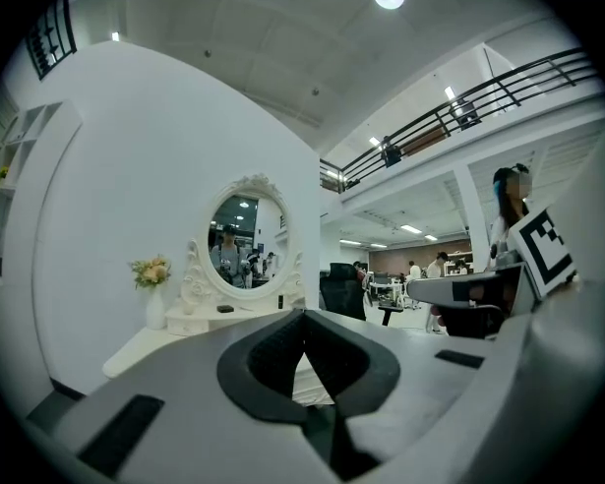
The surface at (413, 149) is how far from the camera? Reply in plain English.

Looking through the camera, the surface at (413, 149) is about 8.1 ft away.

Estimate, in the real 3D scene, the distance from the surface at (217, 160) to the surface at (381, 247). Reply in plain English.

The real-world distance between the surface at (217, 160) and the surface at (381, 247) is approximately 18.9 ft.

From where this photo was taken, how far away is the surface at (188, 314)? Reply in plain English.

Measured from the camera, the surface at (188, 314) is 1.6 ft away.

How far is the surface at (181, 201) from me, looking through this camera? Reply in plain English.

The surface at (181, 201) lies at roughly 2.0 ft from the camera.

